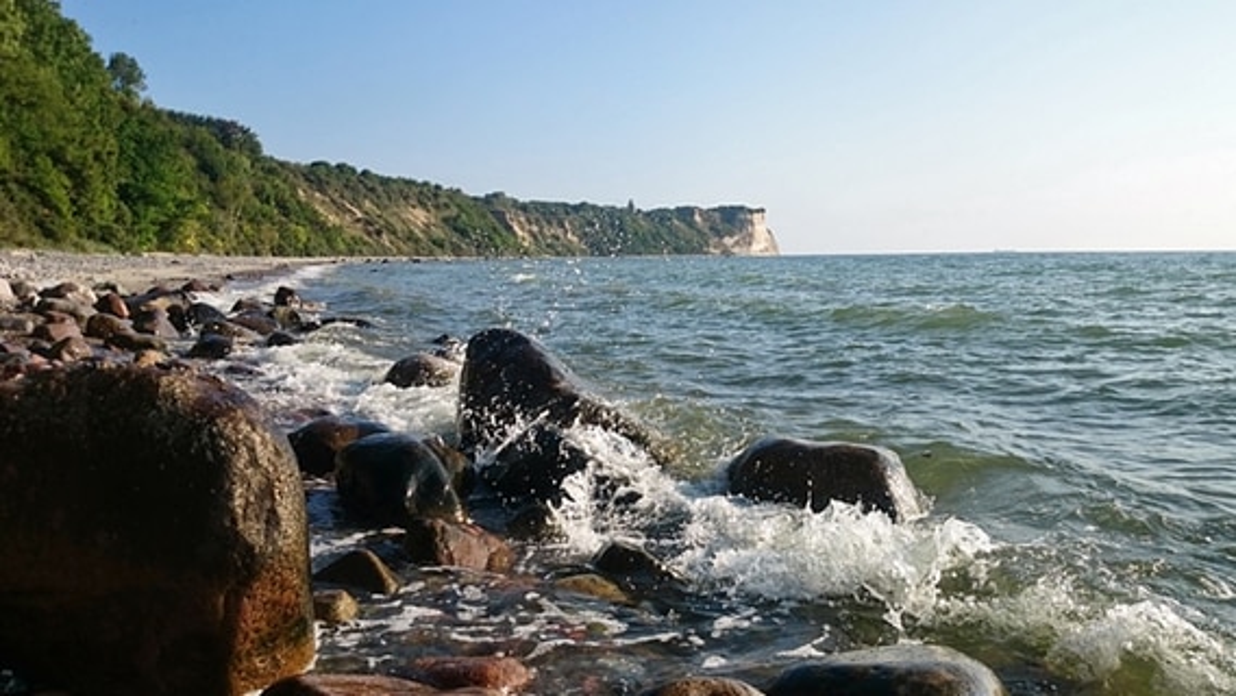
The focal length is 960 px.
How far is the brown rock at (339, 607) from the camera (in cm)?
503.9
